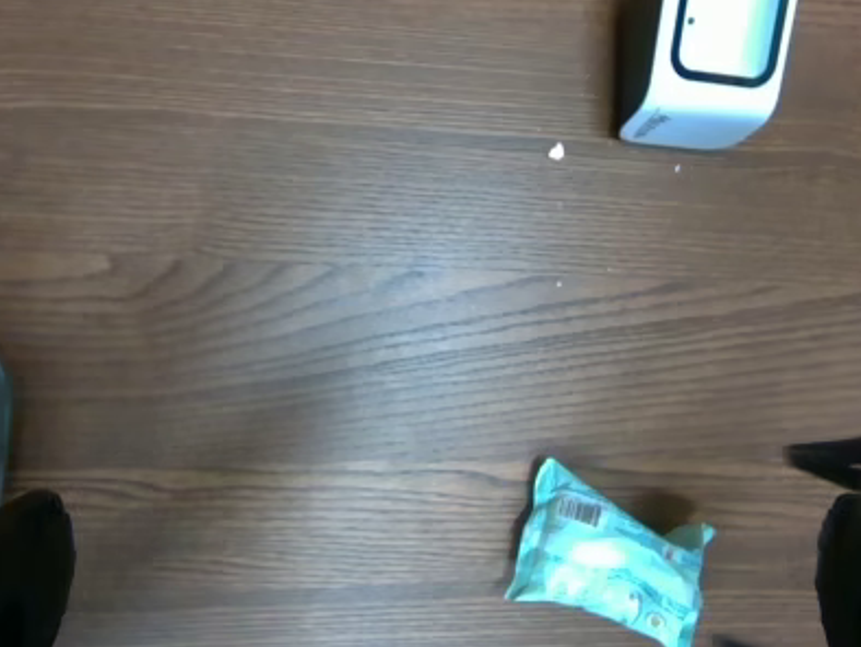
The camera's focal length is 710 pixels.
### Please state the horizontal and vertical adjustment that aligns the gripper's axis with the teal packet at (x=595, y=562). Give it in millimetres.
95 millimetres to the right, 265 millimetres down

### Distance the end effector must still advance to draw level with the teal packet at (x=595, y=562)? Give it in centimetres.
~23.6 centimetres

